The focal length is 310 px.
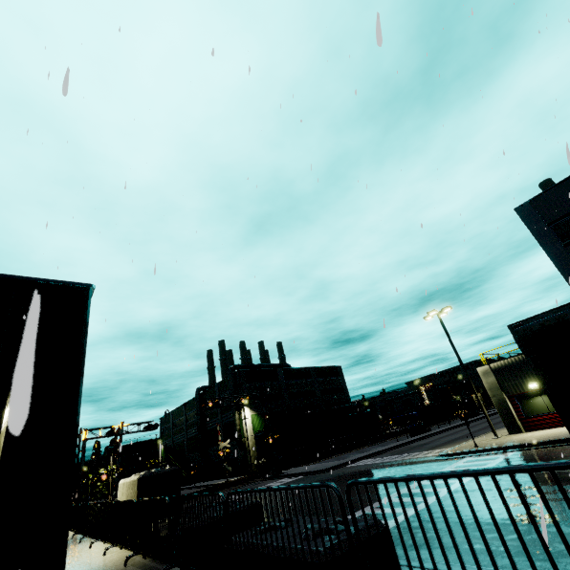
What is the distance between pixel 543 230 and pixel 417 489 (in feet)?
66.0

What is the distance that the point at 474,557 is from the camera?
1.68 metres

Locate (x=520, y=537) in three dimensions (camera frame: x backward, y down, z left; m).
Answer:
(-1.54, 1.26, -1.17)

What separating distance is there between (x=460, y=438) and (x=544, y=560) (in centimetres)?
2881

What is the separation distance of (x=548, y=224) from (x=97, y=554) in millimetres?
29941

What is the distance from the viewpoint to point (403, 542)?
198 centimetres

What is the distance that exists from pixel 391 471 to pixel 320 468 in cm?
1195

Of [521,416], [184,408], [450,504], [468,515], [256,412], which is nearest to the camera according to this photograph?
[468,515]

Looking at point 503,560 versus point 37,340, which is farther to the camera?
point 503,560

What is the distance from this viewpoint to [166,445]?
71.1 meters

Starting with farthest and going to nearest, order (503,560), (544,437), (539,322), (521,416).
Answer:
(521,416) → (544,437) → (503,560) → (539,322)

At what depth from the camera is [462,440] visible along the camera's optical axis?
28456 mm

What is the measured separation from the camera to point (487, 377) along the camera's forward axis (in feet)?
78.3

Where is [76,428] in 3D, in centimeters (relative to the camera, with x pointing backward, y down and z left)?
(-518, 243, 351)

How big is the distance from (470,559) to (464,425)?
47.7 meters

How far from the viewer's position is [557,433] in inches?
721

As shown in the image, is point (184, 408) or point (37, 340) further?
point (184, 408)

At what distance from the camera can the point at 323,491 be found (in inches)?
763

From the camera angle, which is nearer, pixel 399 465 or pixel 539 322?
pixel 539 322

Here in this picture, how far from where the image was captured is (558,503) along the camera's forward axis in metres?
8.73

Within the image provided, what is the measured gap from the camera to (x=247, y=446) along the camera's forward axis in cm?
4593

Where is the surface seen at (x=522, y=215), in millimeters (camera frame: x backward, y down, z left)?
(-23352, -5276, -18111)

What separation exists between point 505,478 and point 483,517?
484cm
